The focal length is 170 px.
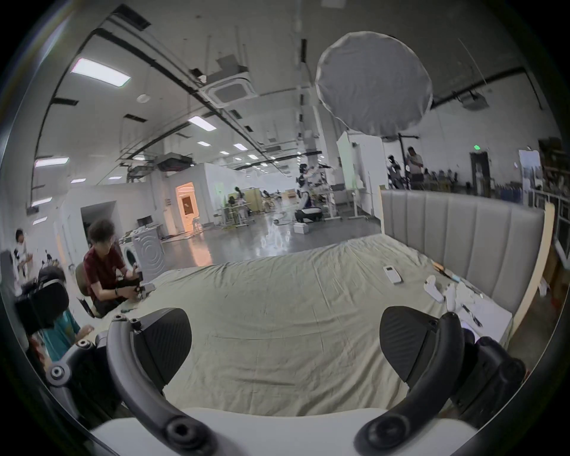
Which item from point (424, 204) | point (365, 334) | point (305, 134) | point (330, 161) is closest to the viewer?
point (365, 334)

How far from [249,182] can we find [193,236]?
3500 mm

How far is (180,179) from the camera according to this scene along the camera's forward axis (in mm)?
6720

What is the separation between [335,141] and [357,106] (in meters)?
5.276

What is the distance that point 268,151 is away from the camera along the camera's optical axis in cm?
755.5

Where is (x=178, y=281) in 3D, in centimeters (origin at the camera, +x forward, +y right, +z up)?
(102.9, -77.9, -39.1)

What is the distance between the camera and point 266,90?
513.9 centimetres

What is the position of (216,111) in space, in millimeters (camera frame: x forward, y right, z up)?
(3780, -1938, 3296)

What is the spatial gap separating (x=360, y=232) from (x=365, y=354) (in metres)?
2.732

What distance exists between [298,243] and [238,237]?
2106mm

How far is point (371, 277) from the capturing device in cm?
70.1

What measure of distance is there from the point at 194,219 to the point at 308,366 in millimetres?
7209

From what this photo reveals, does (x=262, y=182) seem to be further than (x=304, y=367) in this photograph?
Yes

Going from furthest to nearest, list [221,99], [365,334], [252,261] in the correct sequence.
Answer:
[221,99], [252,261], [365,334]

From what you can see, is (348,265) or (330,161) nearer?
(348,265)

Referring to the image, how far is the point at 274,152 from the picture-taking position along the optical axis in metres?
7.566

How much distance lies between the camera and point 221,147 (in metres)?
7.241

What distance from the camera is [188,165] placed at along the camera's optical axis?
659.1 centimetres

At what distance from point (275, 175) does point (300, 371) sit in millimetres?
7715

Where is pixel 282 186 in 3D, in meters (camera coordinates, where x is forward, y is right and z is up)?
(7.541, -0.142, 1.898)

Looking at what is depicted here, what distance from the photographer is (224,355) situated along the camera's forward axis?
1.391ft

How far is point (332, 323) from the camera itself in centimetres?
50.6

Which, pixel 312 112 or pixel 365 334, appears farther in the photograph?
pixel 312 112
